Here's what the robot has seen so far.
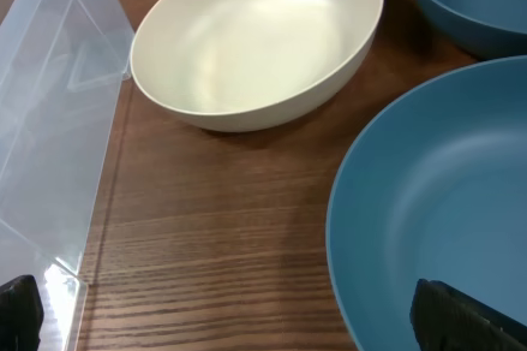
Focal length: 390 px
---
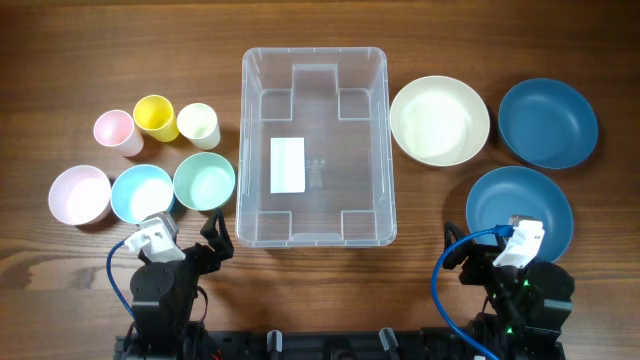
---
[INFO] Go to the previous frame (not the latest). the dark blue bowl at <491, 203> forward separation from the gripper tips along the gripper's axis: 11 centimetres
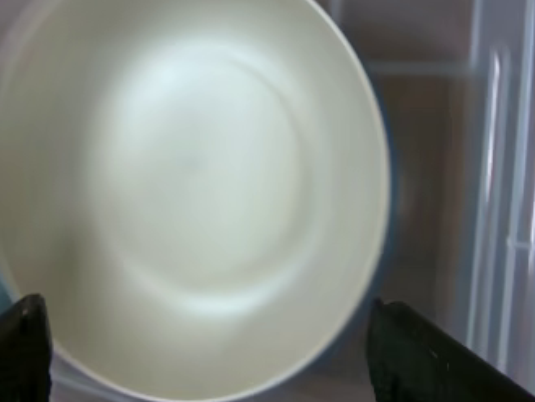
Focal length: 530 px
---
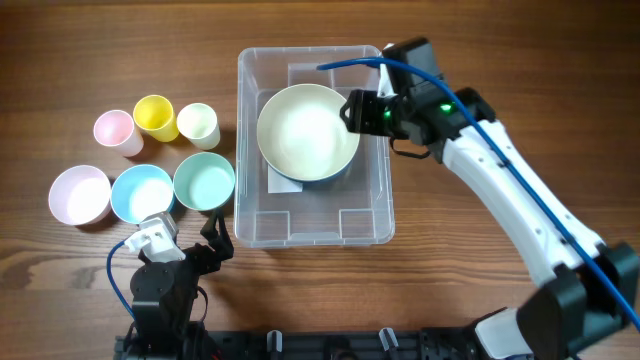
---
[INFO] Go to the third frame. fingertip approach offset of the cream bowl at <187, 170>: 18 centimetres
